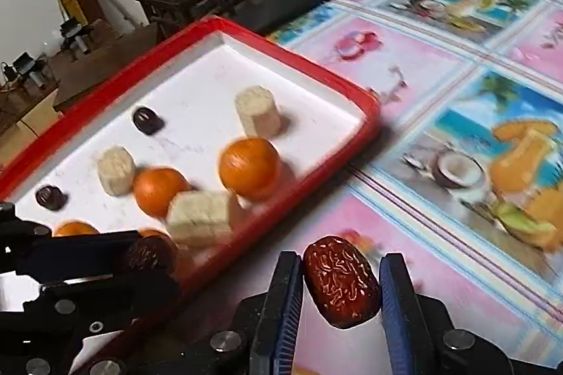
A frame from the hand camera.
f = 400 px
[request] What's the minimum gripper opening that fits around the reddish date at x=339, y=279?
[reply] 0.019 m
[request] The red-rimmed white tray is how far from the camera?
Options: 0.332 m | 0.674 m | 1.369 m
[reply] 0.332 m
[request] How far away does the reddish date at x=339, y=279 sit from the point where this was shot?
Options: 0.074 m | 0.113 m | 0.171 m | 0.260 m
[reply] 0.113 m
